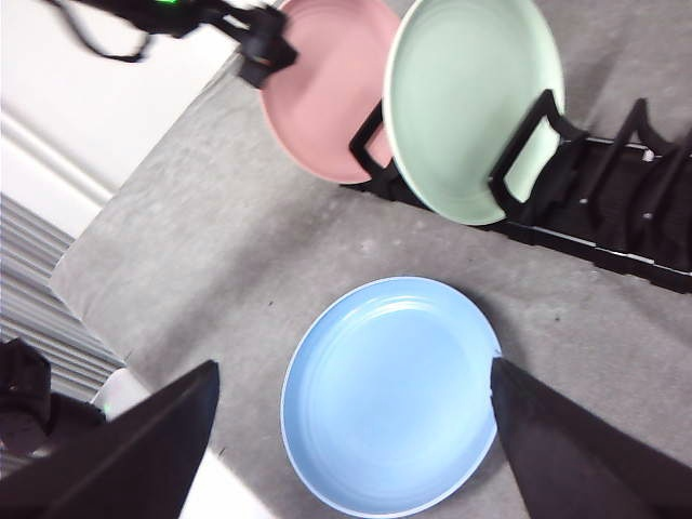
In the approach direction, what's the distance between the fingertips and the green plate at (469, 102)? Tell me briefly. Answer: 0.336 meters from the fingertips.
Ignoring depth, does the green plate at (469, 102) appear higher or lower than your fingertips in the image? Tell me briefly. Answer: In the image, the green plate at (469, 102) appears higher than the fingertips.
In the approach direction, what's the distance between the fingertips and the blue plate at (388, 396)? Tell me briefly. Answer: 0.240 meters from the fingertips.
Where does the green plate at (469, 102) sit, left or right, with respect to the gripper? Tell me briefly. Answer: The answer is right.
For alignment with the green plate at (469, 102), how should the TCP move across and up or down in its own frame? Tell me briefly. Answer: Shift 0.099 meters to the right and 0.045 meters up.
